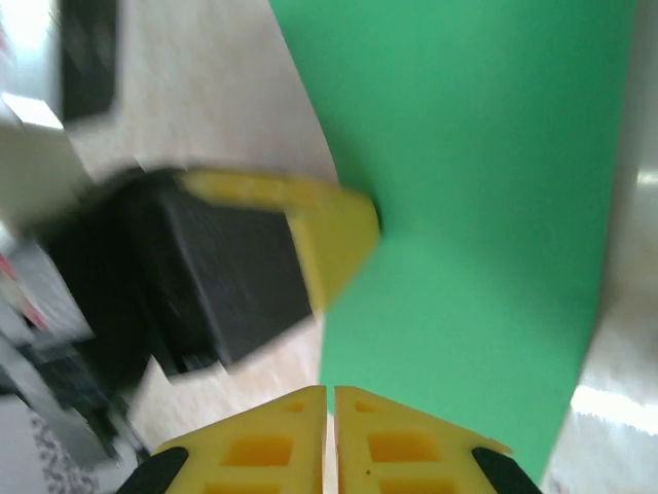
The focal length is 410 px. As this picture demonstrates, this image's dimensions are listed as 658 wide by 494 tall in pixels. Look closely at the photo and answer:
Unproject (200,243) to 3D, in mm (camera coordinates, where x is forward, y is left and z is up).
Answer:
(101, 32, 2)

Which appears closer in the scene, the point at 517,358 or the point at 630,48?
the point at 630,48

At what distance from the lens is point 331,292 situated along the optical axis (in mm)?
116

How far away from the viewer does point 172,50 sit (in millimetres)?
240

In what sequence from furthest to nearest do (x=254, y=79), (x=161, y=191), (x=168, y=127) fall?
(x=168, y=127), (x=254, y=79), (x=161, y=191)

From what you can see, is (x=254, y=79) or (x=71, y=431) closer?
(x=71, y=431)

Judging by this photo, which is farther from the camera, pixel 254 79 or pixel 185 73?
pixel 185 73

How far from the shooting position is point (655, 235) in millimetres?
87

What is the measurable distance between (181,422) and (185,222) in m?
0.323

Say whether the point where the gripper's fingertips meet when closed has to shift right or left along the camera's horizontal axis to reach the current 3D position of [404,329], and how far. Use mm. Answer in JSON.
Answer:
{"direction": "right", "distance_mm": 26}

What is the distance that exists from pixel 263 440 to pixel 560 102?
9.9cm

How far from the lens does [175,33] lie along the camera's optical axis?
0.234 m

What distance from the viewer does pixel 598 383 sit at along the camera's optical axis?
101mm

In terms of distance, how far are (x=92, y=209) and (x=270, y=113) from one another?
0.331 ft

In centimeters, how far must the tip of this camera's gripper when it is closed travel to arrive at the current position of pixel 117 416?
5.1

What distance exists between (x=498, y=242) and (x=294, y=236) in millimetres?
57

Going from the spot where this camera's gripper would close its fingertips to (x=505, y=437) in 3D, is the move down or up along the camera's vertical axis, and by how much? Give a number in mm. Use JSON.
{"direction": "down", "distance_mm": 22}

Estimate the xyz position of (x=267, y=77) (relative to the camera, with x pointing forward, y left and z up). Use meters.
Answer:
(0.177, 0.027, 0.076)

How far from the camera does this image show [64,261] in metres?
0.083

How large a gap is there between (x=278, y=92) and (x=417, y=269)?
0.322 ft

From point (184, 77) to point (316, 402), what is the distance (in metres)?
0.219

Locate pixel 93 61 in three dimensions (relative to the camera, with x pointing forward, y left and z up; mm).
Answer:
(92, 54, 44)

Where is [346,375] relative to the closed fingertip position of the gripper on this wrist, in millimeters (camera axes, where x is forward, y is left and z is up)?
(82, -7, -18)

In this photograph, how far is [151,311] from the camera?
10.9cm

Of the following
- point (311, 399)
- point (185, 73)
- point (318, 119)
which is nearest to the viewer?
point (311, 399)

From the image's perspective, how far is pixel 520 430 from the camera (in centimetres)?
11.9

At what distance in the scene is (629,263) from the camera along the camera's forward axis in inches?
3.61
